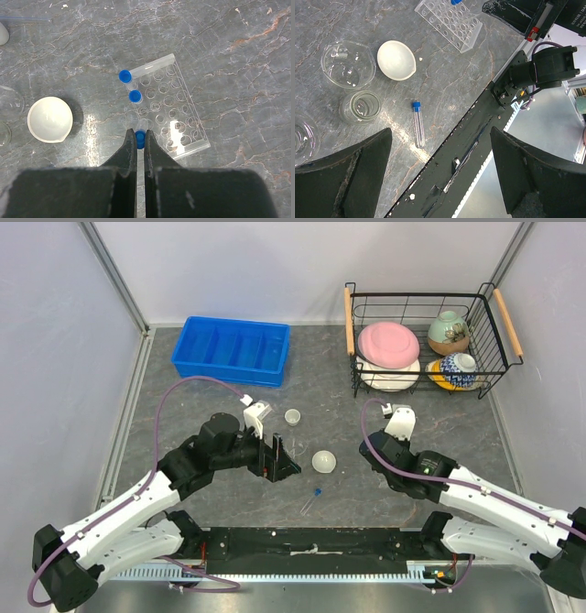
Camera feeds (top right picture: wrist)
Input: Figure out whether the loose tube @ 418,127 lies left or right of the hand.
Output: left
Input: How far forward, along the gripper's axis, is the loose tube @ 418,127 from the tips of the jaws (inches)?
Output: 4.0
